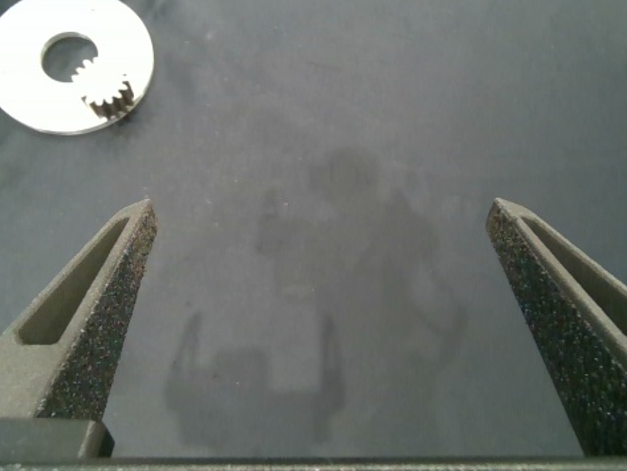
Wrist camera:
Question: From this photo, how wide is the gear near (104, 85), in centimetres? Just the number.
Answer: 3.8

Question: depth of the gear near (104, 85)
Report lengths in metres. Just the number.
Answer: 0.339

